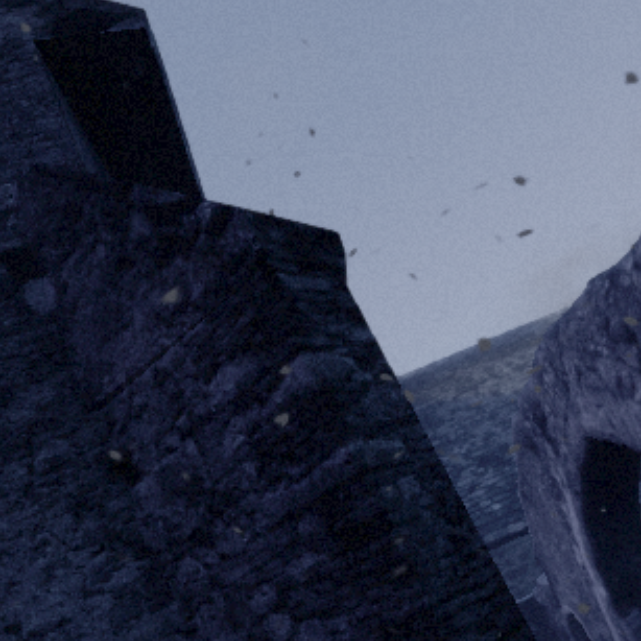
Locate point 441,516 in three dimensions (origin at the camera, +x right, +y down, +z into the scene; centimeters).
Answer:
(54, 87, 281)

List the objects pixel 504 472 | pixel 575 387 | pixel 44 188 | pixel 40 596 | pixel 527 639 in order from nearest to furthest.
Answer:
pixel 527 639
pixel 40 596
pixel 44 188
pixel 575 387
pixel 504 472

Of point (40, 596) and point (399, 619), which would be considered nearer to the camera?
point (399, 619)

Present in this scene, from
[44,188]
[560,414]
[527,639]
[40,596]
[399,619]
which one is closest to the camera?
[399,619]

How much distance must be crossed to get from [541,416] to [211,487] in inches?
240

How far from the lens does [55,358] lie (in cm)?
383

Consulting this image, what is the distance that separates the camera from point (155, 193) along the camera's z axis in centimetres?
340

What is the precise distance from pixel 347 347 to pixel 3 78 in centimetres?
300

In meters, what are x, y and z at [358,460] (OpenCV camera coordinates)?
(0.16, 0.58, 2.65)

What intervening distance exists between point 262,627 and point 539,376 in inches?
219

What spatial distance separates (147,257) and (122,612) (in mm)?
1793

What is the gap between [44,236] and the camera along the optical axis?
158 inches

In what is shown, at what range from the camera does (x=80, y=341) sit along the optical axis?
3.77 metres

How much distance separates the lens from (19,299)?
3.98m

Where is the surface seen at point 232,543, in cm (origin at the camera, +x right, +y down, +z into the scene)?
(-41, 107, 305)

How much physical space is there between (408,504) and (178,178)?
13.9 ft

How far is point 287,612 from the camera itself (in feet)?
9.27

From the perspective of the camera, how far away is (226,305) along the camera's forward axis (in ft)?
10.2

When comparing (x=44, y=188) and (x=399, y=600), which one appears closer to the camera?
(x=399, y=600)

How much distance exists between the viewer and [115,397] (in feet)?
11.8

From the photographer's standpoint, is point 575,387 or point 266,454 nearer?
point 266,454

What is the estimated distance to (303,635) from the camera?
276 centimetres

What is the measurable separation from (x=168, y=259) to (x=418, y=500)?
1645mm
